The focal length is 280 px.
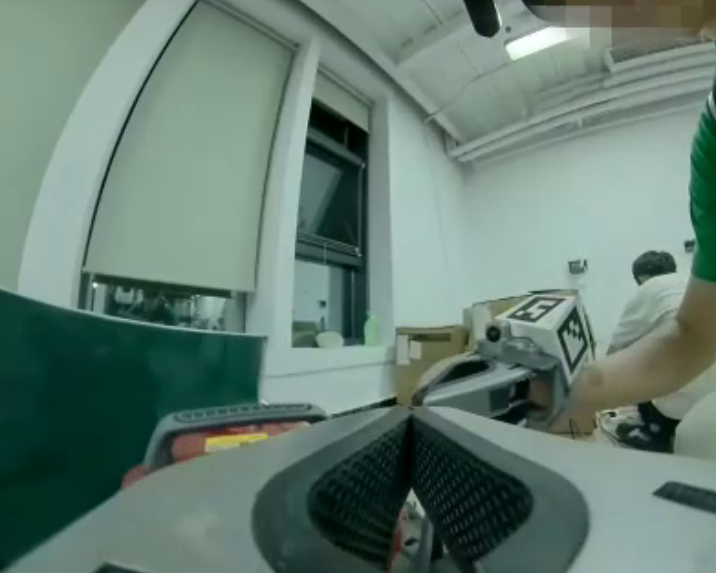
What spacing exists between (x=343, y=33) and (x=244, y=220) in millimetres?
1689

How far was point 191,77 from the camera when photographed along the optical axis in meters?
1.183

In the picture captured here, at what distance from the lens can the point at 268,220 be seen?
1.404 meters

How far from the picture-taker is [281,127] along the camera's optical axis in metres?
1.509

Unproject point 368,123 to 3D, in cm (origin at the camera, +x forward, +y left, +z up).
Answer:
(217.3, -6.1, 140.2)

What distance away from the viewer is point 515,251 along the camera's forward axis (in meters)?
2.493

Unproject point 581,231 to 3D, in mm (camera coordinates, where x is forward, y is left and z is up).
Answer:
(2041, -2059, 507)

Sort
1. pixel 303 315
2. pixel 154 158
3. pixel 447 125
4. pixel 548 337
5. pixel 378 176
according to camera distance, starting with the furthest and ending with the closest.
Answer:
1. pixel 447 125
2. pixel 378 176
3. pixel 303 315
4. pixel 154 158
5. pixel 548 337

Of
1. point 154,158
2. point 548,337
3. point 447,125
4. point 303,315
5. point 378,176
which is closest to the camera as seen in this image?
point 548,337

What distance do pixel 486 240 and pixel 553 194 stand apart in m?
0.856

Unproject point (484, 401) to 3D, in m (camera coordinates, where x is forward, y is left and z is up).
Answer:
(0.201, -0.100, -0.095)

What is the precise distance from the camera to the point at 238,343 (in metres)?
0.598

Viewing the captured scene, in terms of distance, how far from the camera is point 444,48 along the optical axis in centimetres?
165.1

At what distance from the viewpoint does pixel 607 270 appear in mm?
1857

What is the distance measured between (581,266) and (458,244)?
1179mm

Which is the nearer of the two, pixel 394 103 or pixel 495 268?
pixel 394 103

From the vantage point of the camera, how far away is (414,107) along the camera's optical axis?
94.24 inches

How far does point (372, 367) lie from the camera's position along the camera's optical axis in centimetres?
160.6

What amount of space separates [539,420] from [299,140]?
5.387ft

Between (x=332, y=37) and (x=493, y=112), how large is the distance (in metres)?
1.817

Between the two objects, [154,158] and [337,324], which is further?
[337,324]

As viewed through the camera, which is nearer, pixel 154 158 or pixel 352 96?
pixel 154 158

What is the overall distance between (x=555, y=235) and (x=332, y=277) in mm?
2126
